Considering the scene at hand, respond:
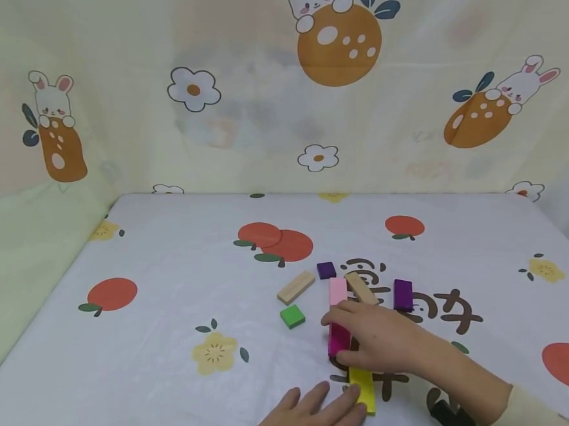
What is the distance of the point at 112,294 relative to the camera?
56.5 cm

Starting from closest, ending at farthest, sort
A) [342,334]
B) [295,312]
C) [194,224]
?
1. [342,334]
2. [295,312]
3. [194,224]

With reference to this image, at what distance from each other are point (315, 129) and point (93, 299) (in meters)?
0.532

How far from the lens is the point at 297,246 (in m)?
0.646

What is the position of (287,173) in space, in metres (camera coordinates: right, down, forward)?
(0.008, -0.100, 0.725)

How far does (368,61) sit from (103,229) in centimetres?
64.0

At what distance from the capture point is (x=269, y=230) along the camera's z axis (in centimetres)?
68.6

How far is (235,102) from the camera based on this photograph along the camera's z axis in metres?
0.579

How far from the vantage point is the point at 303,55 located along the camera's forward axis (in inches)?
20.18

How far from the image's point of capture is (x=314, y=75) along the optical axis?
53.5 centimetres

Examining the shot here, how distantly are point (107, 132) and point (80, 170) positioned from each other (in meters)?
0.098

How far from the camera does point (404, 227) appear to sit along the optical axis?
0.675m

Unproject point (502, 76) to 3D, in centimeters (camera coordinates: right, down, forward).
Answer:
(39.6, -27.5, 56.0)

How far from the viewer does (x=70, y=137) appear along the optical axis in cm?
59.7

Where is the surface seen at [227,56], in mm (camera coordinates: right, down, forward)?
(-93, -285, 514)

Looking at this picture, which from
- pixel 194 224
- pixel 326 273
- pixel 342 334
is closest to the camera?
pixel 342 334

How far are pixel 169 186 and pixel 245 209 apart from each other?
19.8 centimetres

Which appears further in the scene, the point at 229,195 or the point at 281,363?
the point at 229,195

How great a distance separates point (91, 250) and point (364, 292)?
0.537 meters

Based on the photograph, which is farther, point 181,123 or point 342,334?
point 181,123

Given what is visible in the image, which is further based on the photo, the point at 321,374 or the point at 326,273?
the point at 326,273

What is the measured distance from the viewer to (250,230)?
0.688 m

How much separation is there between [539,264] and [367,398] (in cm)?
45.2
